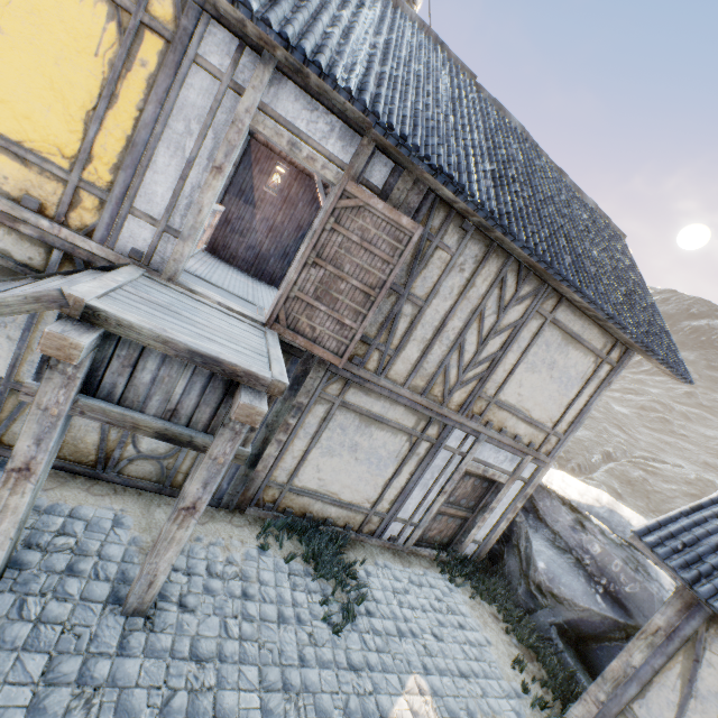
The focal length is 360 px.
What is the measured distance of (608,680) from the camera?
17.2 feet

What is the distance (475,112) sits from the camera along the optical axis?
20.8 feet

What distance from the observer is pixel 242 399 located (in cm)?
301

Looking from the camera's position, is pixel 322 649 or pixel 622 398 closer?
pixel 322 649

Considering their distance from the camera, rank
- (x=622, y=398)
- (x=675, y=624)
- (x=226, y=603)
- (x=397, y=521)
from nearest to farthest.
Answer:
(x=226, y=603) → (x=675, y=624) → (x=397, y=521) → (x=622, y=398)

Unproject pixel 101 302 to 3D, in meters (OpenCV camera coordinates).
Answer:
(-2.05, -0.45, 2.87)

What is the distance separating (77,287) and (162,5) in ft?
10.3

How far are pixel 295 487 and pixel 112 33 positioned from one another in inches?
244

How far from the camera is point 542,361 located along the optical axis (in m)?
6.68

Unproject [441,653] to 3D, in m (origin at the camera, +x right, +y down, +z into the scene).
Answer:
(1.28, 4.56, 5.56)

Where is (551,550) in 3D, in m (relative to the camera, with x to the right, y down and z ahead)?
(4.25, 4.23, 7.93)

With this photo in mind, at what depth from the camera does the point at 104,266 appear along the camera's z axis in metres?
4.11

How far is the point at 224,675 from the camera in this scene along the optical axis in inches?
149

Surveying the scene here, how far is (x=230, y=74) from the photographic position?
395 centimetres

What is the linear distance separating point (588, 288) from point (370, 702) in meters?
6.49

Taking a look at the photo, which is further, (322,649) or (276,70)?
(322,649)

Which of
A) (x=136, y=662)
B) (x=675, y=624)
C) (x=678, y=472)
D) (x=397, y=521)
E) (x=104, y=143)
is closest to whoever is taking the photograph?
(x=136, y=662)

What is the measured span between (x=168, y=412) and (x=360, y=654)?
13.8 feet

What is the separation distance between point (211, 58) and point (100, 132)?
4.71 ft

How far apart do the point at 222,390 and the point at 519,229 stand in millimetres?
4484

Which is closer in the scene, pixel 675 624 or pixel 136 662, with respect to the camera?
pixel 136 662

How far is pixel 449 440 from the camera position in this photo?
6.73m

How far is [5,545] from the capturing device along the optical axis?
10.4 feet
